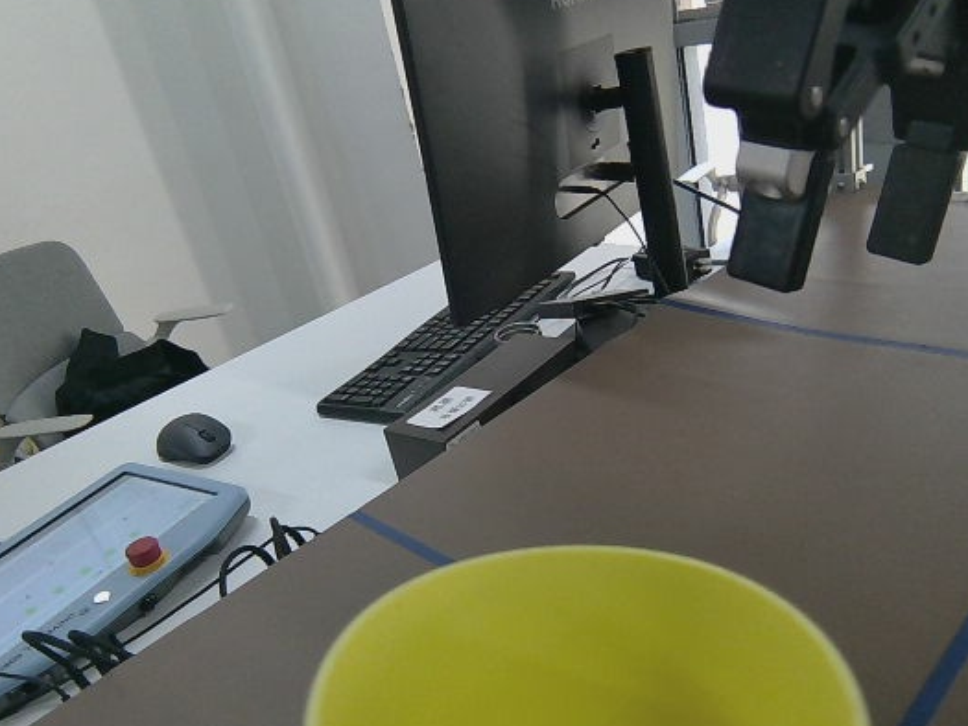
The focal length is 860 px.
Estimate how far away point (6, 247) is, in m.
2.020
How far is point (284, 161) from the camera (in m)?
2.186
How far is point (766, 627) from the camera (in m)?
0.128
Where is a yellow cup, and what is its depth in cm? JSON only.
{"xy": [539, 693], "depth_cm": 14.4}
